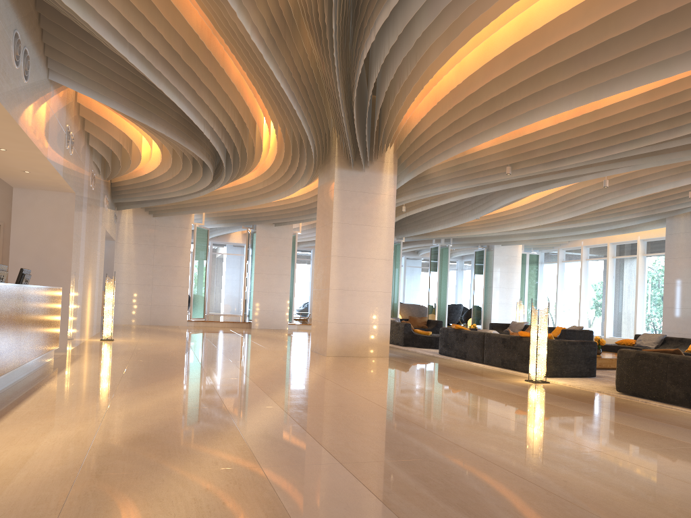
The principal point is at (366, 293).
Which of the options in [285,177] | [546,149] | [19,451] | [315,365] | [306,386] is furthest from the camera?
[285,177]

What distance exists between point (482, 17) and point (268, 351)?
7.35 metres

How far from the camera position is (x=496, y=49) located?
6.85 metres

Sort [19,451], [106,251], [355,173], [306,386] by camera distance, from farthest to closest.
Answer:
1. [106,251]
2. [355,173]
3. [306,386]
4. [19,451]

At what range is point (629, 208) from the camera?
15.0 m

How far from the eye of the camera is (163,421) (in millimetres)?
4777

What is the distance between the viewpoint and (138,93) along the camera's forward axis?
327 inches

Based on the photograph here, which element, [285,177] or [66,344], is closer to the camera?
[66,344]

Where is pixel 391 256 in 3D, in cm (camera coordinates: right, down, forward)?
(49, -71, 1155)

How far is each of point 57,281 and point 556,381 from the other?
7.96 meters

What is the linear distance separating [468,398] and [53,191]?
24.3 feet

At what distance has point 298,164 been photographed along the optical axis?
12926mm

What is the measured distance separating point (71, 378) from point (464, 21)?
228 inches

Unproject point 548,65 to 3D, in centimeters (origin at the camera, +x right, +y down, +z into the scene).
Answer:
(204, -256, 672)

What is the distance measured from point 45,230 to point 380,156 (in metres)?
5.97

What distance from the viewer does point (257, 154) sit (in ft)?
42.8

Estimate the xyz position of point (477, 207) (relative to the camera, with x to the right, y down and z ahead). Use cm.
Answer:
(298, -231, 1603)

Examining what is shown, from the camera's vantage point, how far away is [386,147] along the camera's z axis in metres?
11.4

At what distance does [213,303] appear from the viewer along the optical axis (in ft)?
89.5

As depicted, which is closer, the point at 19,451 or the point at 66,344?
the point at 19,451

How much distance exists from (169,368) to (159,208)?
11.9 metres

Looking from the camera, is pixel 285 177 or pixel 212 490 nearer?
pixel 212 490

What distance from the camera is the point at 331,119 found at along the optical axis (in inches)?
415
